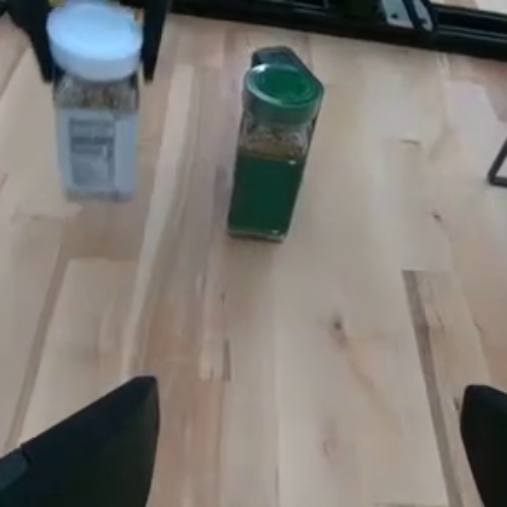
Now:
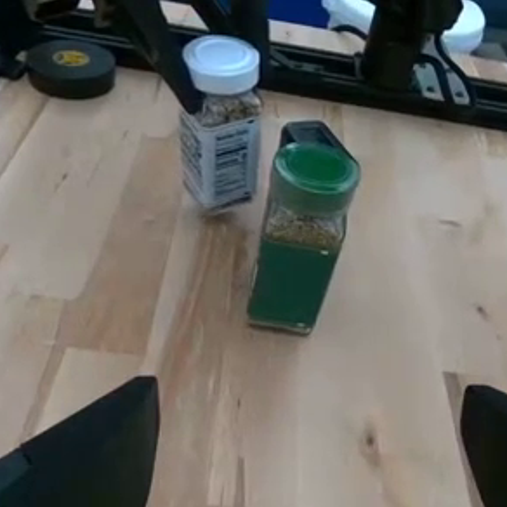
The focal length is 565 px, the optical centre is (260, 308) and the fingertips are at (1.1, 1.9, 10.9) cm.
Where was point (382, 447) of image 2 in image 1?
[348, 331]
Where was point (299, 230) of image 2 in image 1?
[269, 142]
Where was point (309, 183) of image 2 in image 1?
[277, 98]
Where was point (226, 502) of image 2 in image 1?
[215, 376]
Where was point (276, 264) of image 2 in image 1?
[251, 176]
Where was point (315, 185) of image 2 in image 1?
[282, 100]
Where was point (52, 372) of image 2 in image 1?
[59, 280]
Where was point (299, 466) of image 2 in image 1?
[277, 347]
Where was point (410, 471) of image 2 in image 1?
[371, 347]
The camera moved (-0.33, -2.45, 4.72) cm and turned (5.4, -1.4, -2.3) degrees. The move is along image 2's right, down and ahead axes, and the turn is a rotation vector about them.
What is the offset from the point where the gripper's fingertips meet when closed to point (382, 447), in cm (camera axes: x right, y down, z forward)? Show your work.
In image 1: (348, 331)
Lens distortion: small
With the camera's turn undone = (348, 331) rotated by (-5.4, 1.4, 2.3) degrees = (361, 389)
Disparity in y = 389 - 447 = -58 px
Pixels from centre = 389 - 308 = 81 px
Depth = (focal length * move down - pixels from centre * move ahead) / disparity = (565 * (-2.45) - 81 * 4.72) / (-58) = (-1384.25 - 382.32) / (-58) = -1766.57 / (-58) = 30.5 cm
Right of the camera = (x - centre x) * depth / focal length = (382 - 260) * 30.5 / 565 = 6.6 cm
Down from the camera = (y - centre y) * depth / focal length = (447 - 308) * 30.5 / 565 = 7.5 cm
From the fingertips = (right, down, depth) - fingertips = (6.6, 7.5, 30.5) - (1.1, 1.9, 10.9) = (5.5, 5.6, 19.6) cm
Would closing now pinch that exact spot? no
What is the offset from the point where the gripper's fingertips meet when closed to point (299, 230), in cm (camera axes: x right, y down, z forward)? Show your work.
In image 1: (269, 142)
Lens distortion: small
With the camera's turn undone = (269, 142) rotated by (-5.4, 1.4, 2.3) degrees = (288, 199)
Disparity in y = 199 - 230 = -31 px
Pixels from centre = 199 - 308 = -109 px
Depth = (focal length * move down - pixels from centre * move ahead) / disparity = (565 * (-2.45) - (-109) * 4.72) / (-31) = (-1384.25 - (-514.48)) / (-31) = -869.77 / (-31) = 28.1 cm
Right of the camera = (x - centre x) * depth / focal length = (299 - 260) * 28.1 / 565 = 1.9 cm
Down from the camera = (y - centre y) * depth / focal length = (230 - 308) * 28.1 / 565 = -3.9 cm
From the fingertips = (right, down, depth) - fingertips = (1.9, -3.9, 28.1) - (1.1, 1.9, 10.9) = (0.8, -5.8, 17.2) cm
Would closing now pinch that exact spot? no
